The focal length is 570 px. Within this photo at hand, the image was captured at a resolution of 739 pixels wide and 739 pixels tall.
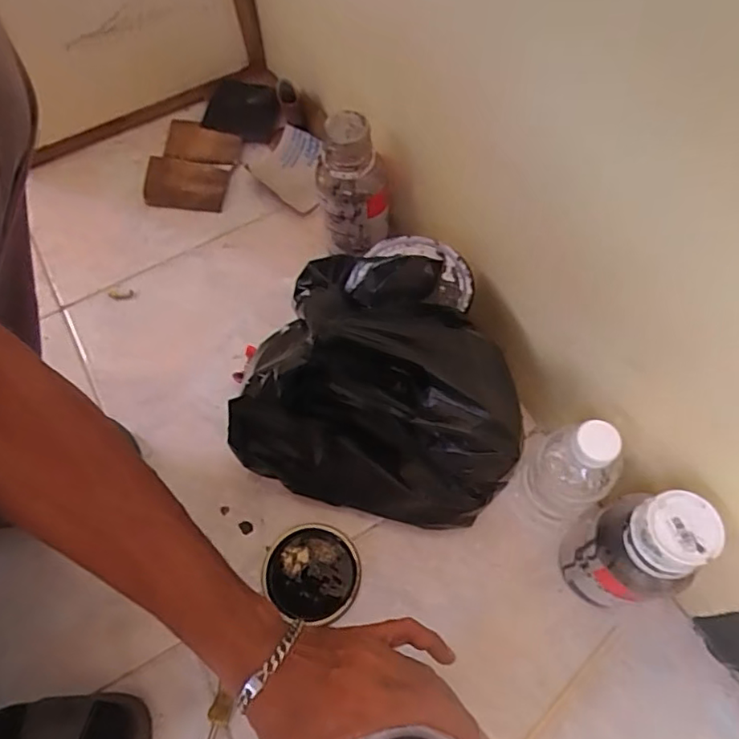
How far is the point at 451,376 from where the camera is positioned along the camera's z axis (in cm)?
40.8

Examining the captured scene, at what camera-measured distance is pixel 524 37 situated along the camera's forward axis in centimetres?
32.4

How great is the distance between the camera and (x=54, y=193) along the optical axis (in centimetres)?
75.3

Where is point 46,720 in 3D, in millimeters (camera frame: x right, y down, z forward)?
(-254, 276, 440)

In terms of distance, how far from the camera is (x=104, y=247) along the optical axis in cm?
72.2

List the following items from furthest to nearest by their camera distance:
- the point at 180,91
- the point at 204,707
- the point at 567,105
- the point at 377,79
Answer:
the point at 180,91
the point at 377,79
the point at 204,707
the point at 567,105

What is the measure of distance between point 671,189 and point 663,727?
429mm

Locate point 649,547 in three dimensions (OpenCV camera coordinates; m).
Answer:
(0.182, 0.116, 0.362)

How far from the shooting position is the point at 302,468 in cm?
51.3

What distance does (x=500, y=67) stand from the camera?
380 millimetres

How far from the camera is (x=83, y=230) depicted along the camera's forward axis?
0.73 metres

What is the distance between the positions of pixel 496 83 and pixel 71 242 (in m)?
0.57

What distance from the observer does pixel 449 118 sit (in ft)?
1.63

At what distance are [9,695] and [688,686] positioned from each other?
22.48 inches

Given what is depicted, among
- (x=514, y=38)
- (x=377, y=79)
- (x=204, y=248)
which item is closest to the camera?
(x=514, y=38)

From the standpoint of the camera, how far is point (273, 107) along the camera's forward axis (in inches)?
29.85

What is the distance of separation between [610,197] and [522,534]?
0.31 meters

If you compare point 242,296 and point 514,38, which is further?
point 242,296

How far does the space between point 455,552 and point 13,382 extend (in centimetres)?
38.3

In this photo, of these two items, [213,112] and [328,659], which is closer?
[328,659]

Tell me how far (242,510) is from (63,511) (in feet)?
0.79

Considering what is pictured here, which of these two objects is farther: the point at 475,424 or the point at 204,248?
the point at 204,248

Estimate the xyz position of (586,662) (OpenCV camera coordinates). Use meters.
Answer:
(0.186, 0.250, 0.475)
